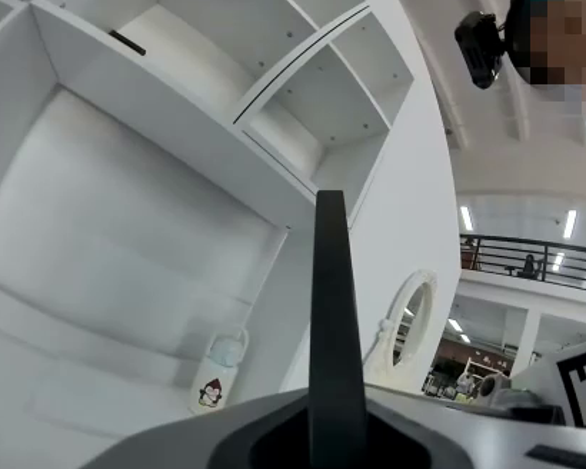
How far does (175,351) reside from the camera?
1.519 feet

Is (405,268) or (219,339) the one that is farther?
(405,268)

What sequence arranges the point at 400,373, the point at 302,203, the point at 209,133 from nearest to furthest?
1. the point at 209,133
2. the point at 302,203
3. the point at 400,373

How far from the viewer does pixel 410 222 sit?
1.06 m

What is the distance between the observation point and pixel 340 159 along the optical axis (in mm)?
603

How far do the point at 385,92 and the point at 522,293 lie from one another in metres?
3.67

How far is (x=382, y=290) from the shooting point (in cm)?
93.2

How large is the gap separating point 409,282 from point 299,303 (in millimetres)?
882

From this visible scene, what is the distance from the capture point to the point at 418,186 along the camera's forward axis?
43.13 inches

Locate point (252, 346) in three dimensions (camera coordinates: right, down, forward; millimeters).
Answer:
(-107, 268, 479)

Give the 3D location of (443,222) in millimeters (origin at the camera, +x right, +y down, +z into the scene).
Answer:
(1096, -133, 1374)

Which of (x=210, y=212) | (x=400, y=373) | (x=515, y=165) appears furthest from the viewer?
(x=515, y=165)

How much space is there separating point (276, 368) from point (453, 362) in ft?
24.75

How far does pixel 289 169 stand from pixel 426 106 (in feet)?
4.54

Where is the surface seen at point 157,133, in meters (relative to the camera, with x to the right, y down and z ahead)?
(-0.267, -0.206, 0.399)

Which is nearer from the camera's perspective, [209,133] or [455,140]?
[209,133]

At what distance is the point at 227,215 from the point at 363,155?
14.66 inches

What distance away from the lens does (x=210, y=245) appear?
534mm

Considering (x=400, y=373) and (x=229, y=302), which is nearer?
(x=229, y=302)

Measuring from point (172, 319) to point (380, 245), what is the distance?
820 millimetres

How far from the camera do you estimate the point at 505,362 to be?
11.296 ft

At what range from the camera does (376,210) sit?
2.845 ft

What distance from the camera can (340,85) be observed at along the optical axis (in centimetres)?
47.2
